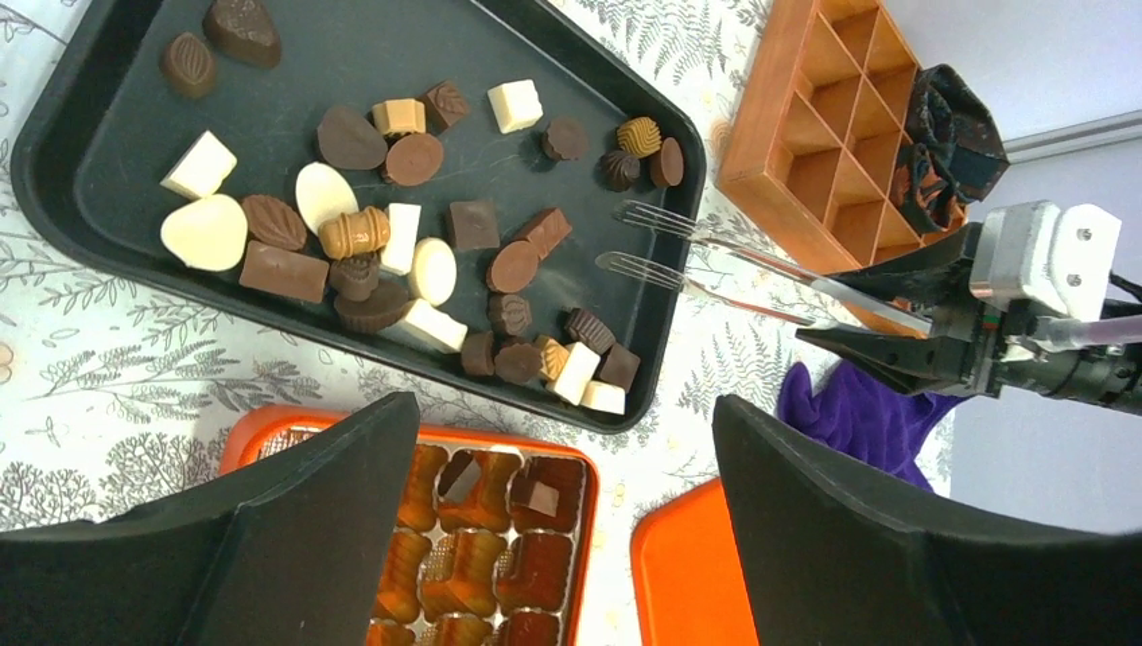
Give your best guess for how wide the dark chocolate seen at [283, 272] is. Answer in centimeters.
2.0
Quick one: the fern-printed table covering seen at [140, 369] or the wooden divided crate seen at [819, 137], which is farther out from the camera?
wooden divided crate
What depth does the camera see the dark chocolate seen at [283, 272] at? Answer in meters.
0.269
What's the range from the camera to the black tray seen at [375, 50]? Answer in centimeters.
31.3
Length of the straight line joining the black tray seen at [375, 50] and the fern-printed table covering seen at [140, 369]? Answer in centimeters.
19.8
